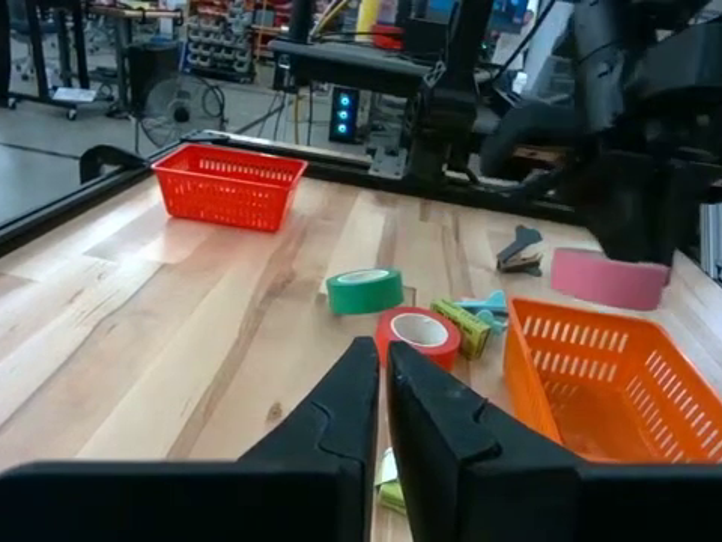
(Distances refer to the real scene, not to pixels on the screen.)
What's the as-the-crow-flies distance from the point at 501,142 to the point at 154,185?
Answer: 39.3 centimeters
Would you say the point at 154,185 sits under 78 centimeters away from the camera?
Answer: Yep
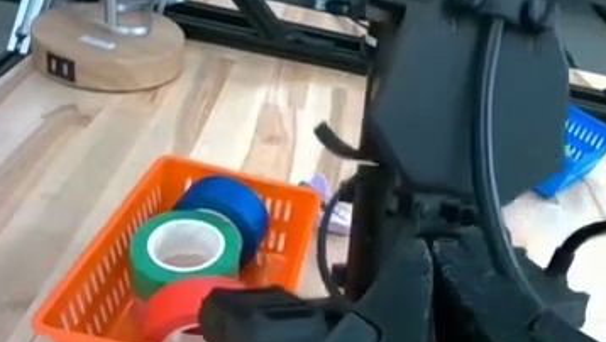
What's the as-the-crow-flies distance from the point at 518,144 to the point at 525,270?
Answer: 6.2 centimeters
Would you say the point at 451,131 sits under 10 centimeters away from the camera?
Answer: Nope
